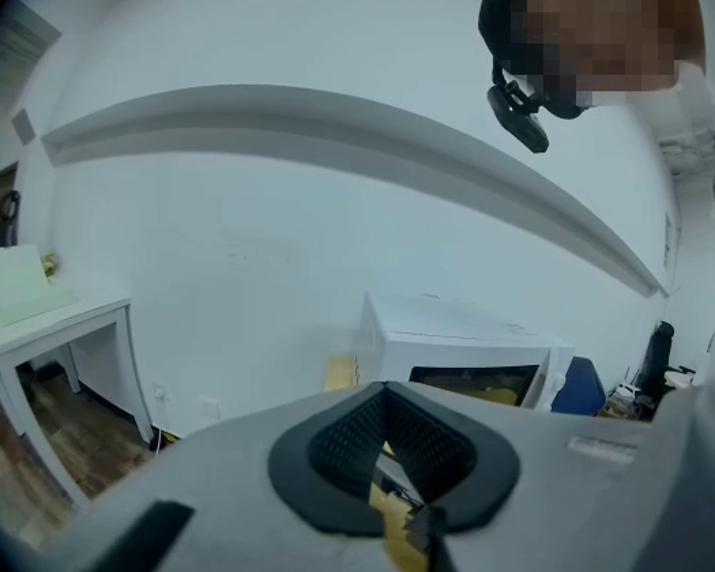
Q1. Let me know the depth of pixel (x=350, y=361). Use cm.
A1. 64.5cm

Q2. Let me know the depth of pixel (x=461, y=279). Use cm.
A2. 68.6cm

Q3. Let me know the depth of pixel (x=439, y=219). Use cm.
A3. 64.6cm

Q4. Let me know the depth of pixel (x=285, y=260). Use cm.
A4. 63.5cm

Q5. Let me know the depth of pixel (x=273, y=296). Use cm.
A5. 64.9cm

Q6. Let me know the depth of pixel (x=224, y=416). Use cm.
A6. 71.1cm

